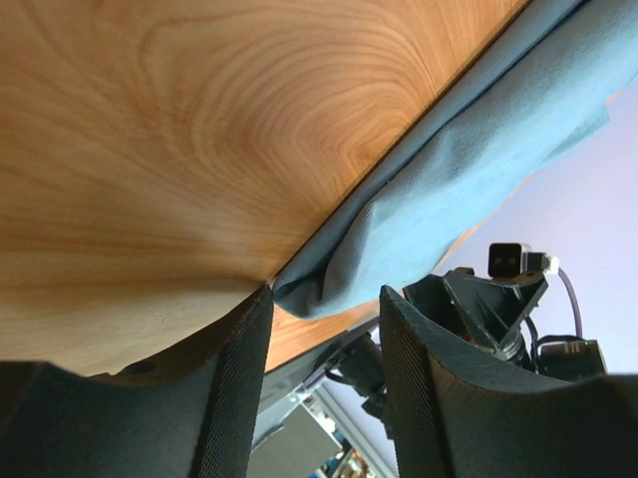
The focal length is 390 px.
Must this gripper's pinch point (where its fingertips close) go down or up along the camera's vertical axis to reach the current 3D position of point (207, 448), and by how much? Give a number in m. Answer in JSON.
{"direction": "down", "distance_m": 0.018}

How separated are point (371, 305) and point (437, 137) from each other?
1.071 feet

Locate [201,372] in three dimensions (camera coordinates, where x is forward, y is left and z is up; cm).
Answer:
(6.9, 2.2, -2.3)

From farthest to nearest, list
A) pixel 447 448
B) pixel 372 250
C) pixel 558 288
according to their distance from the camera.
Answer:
1. pixel 558 288
2. pixel 372 250
3. pixel 447 448

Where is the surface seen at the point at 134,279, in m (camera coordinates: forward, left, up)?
(0.086, 0.043, -0.008)

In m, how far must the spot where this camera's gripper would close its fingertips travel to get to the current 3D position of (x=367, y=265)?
0.024

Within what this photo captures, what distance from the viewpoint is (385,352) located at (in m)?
0.126

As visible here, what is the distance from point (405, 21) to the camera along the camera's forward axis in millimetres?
85

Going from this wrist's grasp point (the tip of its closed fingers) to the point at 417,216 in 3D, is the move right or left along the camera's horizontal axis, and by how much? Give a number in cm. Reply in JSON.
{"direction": "right", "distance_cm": 3.9}

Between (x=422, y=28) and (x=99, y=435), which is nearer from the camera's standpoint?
(x=99, y=435)

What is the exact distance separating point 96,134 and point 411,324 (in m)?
0.083

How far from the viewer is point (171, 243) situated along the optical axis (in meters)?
0.086

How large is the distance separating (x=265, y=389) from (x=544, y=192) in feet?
2.068

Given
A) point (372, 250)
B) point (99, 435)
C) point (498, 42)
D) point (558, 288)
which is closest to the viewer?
point (99, 435)

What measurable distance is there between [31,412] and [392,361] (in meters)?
0.095

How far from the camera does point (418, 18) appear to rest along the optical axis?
8.7 cm

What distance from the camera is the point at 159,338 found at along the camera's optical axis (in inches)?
4.64

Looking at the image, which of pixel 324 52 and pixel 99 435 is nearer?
pixel 99 435

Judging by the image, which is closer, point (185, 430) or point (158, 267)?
point (185, 430)

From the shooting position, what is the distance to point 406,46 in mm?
92

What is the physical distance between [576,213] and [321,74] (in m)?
0.763

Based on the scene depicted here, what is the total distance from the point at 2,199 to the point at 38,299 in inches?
1.02

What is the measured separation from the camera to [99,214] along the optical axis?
65 millimetres

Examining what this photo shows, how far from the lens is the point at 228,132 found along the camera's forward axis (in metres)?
0.073

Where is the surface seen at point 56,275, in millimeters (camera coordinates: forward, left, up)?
(68, 48, -6)

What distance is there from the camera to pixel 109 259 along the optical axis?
75 millimetres

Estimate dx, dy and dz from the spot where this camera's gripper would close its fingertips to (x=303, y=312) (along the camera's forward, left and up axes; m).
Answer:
(0.000, 0.007, -0.007)
